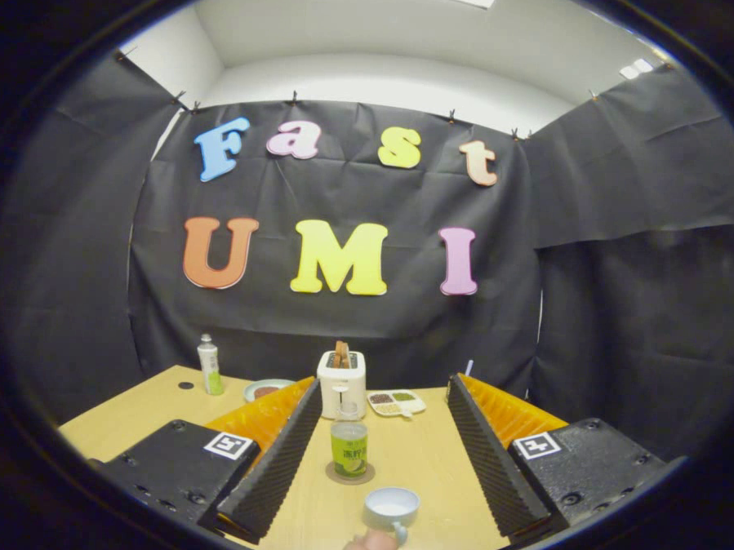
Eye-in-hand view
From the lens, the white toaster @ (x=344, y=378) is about 58.3 cm away.
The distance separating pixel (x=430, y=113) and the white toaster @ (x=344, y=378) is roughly 137.1 cm.
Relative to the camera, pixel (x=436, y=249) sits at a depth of 98.3 cm.
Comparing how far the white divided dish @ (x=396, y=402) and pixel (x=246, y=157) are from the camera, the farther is pixel (x=246, y=157).
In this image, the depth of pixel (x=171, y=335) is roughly 74.9 cm.
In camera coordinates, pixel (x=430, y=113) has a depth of 106.4 cm.
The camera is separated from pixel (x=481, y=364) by 96.5 cm.
